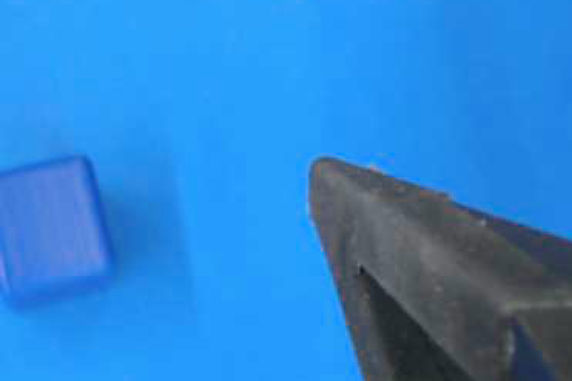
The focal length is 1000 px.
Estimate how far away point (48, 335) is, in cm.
35.4
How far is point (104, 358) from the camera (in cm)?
35.3
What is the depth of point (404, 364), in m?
0.124
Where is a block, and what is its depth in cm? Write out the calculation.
Location: (48, 229)
Opposite edges: (32, 164), (61, 299)
Apparent size = √((61 - 32)² + (299 - 164)²) = 138 px
Real size ≈ 4.6 cm
Depth = focal length × real size / apparent size = 1000 × 4.6 / 138 = 33.3 cm
